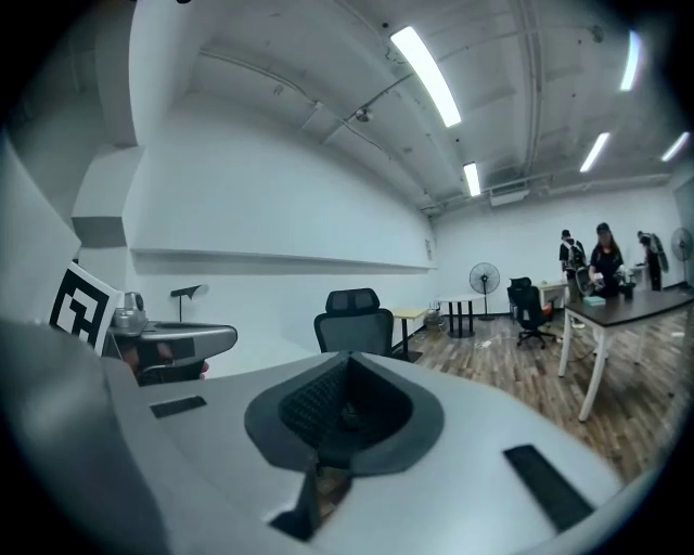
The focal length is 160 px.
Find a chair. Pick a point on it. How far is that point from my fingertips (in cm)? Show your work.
Where the fingertips would meet: at (339, 351), depth ~ 10.7 cm
Chair: at (355, 320), depth ~ 104.6 cm
Forward = object depth - fingertip depth = 104.6 - 10.7 = 93.9 cm
Right of the fingertips ~ 4.2 cm
Down from the fingertips ~ 24.8 cm
Total distance = sqrt(forward**2 + right**2 + down**2) = sqrt(93.9**2 + 4.2**2 + 24.8**2) = 97.2 cm
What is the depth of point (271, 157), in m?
1.253
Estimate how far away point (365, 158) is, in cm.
221.1
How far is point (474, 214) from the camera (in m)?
3.509
